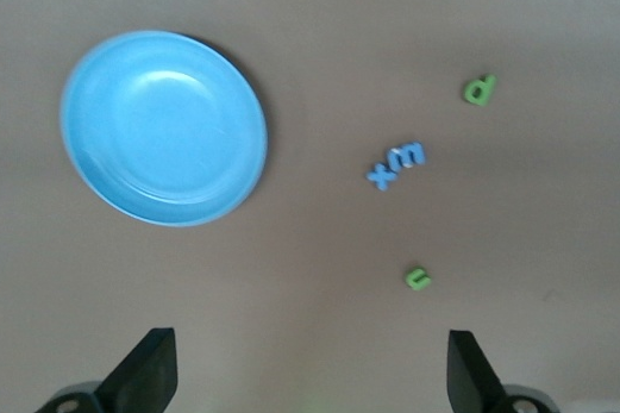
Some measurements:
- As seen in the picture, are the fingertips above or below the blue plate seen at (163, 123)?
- Below
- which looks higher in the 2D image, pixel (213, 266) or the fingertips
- Pixel (213, 266)
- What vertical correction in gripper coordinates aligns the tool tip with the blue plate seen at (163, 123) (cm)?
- 9.4 cm up
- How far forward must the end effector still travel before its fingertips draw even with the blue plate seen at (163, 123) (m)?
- Approx. 0.321 m
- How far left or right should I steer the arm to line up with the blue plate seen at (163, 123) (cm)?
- 17.3 cm left
